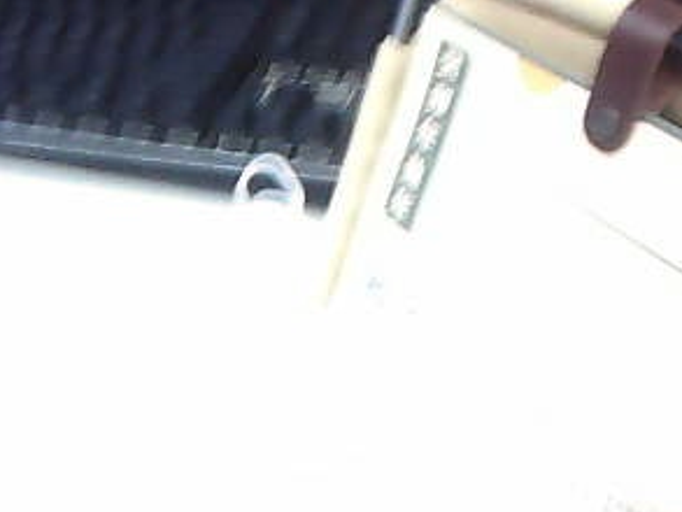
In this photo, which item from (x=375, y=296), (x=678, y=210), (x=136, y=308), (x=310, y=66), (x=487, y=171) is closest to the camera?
(x=678, y=210)

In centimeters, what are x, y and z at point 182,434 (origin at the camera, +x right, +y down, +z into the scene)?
(-5.5, 6.2, 36.6)

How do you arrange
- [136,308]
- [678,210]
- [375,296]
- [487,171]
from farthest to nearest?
1. [136,308]
2. [375,296]
3. [487,171]
4. [678,210]

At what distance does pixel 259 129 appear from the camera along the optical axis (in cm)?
46.4

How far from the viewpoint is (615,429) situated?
0.28m

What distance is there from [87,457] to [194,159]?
0.520 feet

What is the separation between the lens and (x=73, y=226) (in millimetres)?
475

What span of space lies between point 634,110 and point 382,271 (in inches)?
4.20

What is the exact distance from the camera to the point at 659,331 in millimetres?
267

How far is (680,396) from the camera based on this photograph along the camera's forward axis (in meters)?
0.26

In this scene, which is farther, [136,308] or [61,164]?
[61,164]

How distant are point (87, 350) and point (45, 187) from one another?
0.410 ft

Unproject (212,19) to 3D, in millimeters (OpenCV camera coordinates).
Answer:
(-63, -115, 524)

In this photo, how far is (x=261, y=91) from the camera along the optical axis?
481mm

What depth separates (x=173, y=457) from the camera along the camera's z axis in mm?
356

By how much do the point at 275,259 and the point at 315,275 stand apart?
4.9cm

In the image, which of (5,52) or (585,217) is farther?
(5,52)

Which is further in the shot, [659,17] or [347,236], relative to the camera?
[347,236]

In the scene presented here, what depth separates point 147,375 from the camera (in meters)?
0.39

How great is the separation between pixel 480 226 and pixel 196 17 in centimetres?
26.5

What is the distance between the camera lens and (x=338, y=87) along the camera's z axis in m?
0.47

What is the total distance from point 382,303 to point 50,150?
21.9 centimetres

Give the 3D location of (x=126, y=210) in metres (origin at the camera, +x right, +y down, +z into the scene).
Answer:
(-0.098, -0.021, 0.483)
